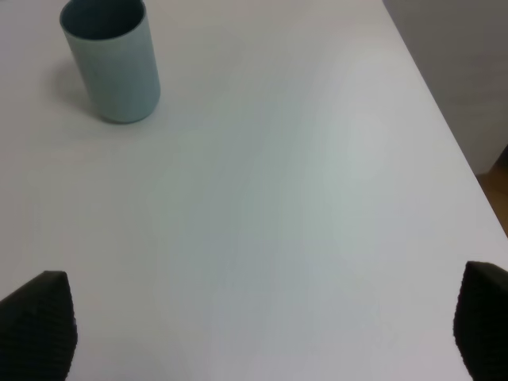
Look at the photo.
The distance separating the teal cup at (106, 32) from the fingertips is forty centimetres.
